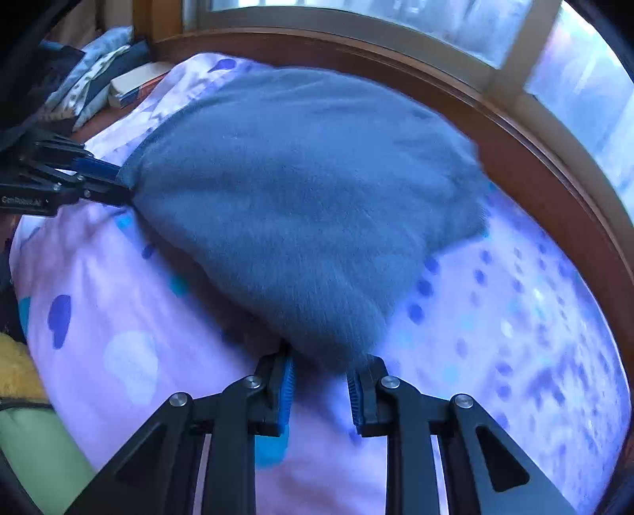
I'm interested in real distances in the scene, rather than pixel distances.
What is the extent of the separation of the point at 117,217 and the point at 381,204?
0.185 metres

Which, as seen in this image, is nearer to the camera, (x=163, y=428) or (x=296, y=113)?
(x=163, y=428)

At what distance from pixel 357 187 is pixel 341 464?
136mm

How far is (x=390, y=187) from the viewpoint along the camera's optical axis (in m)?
0.106

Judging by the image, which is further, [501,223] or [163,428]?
[501,223]

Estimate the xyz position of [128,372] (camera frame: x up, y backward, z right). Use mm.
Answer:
(-58, -96, -106)

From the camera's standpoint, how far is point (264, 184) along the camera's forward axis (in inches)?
4.21

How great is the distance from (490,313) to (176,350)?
205 millimetres

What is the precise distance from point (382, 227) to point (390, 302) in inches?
1.23

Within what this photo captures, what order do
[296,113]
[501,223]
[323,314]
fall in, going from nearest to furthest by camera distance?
[323,314]
[296,113]
[501,223]

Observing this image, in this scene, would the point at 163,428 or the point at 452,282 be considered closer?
the point at 163,428

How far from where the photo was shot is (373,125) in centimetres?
12.4

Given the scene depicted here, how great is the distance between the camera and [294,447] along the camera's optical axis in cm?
9.6

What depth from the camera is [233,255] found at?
0.096 meters

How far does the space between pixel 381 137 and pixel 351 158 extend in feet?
0.098

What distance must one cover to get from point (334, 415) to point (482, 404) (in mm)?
102

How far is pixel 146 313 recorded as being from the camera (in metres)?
0.113

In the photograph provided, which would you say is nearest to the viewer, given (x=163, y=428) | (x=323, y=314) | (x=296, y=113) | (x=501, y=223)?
(x=163, y=428)

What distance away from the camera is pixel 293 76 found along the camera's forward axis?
0.519ft

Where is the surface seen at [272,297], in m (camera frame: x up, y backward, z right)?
(-0.011, -0.089, -0.017)

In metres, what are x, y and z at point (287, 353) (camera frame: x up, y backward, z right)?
(-0.034, -0.093, -0.012)

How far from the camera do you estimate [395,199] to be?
0.104 meters

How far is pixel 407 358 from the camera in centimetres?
12.4
